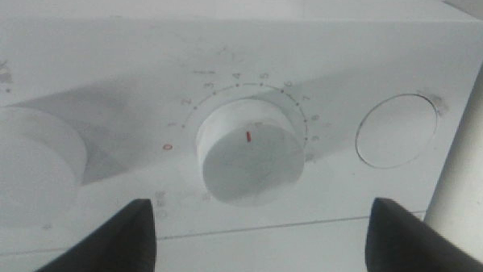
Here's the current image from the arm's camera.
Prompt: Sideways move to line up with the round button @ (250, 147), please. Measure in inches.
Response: It's 0.1 in left.

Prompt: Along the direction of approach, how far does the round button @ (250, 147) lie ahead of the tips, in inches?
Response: Estimated 0.8 in.

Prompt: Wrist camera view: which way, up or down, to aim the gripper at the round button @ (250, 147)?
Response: Go up.

